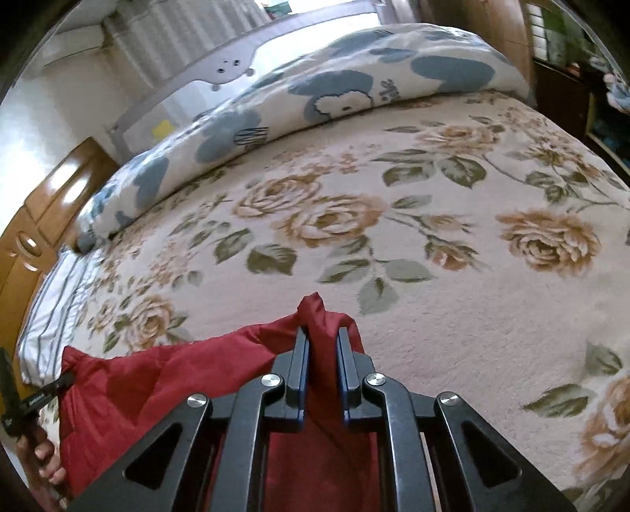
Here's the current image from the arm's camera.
> I need to know which is nearer the camera, the point at (357, 288) or the point at (471, 399).
The point at (471, 399).
> How far is the point at (471, 399) away from the point at (357, 288) in inches? Round it.
About 7 in.
> The point at (420, 283) to the point at (197, 305), how far in inches? Round it.
About 12 in.
> Is the camera closer to the point at (311, 133) than to the point at (164, 199)? Return a boolean.
True
